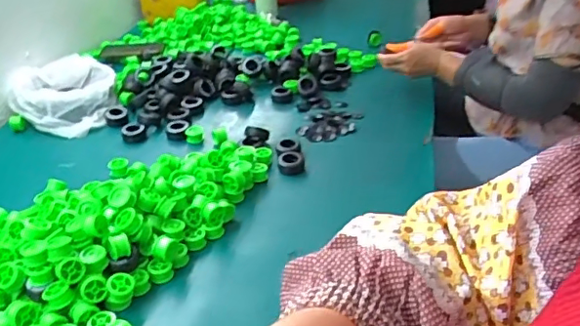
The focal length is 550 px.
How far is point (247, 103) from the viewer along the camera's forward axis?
128.5 cm

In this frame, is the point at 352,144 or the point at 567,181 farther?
the point at 352,144

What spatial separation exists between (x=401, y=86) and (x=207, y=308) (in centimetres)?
74.4

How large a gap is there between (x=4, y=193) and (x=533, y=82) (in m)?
1.073

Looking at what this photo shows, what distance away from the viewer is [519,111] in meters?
1.097

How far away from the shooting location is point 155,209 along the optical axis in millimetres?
844

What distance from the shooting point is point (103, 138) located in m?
1.155

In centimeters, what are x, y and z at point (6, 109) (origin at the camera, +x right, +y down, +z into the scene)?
(-63.9, -12.0, 123.6)

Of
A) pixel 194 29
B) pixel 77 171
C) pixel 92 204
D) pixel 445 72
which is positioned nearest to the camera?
pixel 92 204

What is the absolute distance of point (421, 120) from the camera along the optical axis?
1.159 metres

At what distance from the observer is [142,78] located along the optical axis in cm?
137.8

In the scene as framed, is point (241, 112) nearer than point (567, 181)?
No

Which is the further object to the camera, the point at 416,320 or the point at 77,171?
the point at 77,171

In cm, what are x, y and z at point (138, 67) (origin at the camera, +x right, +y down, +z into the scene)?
(-39.8, -24.9, 143.6)

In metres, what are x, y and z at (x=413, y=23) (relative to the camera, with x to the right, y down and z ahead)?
(0.566, -0.638, 2.514)

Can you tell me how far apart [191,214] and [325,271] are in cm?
58.4

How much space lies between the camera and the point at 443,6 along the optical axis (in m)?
2.454

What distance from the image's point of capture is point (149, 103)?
4.115ft

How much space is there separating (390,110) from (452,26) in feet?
1.137

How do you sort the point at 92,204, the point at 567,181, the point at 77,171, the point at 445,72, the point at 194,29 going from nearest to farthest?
the point at 567,181, the point at 92,204, the point at 77,171, the point at 445,72, the point at 194,29

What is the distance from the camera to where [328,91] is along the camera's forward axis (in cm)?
131.4

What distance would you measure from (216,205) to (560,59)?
27.22 inches

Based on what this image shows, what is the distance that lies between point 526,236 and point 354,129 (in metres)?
0.853
